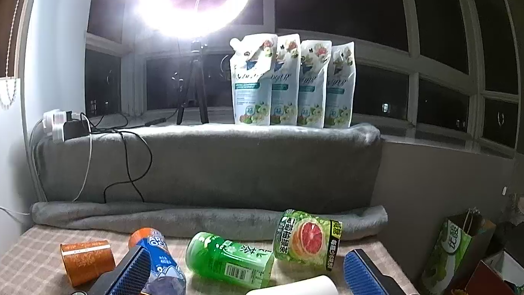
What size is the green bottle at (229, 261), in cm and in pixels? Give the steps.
Physical span ≈ 12.1 cm
Endpoints: (186, 249), (271, 274)
Span in the image = √((271 − 186)² + (274 − 249)²) = 89 px
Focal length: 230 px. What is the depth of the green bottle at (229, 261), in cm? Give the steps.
Distance = focal length × physical span / span in the image = 230 × 12.1 / 89 = 31.3 cm
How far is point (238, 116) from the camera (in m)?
0.534
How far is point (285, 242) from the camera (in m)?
0.329
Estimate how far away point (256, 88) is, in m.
0.489
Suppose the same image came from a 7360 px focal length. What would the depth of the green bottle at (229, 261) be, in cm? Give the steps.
Distance = focal length × physical span / span in the image = 7360 × 12.1 / 89 = 1000.6 cm
